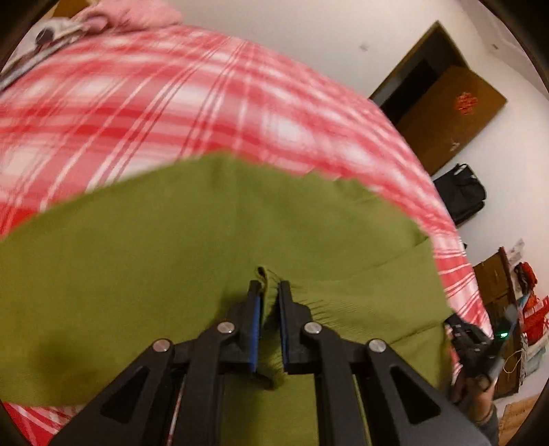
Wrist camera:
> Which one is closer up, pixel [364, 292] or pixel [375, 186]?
pixel [364, 292]
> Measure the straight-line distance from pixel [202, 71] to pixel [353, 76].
208.9 cm
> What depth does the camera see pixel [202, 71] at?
29.5 cm
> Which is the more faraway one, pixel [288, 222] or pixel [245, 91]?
pixel [245, 91]
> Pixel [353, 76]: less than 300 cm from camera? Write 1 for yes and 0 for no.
1
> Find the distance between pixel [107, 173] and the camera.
13.6 cm
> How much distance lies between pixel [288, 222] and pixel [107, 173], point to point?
17.0 cm
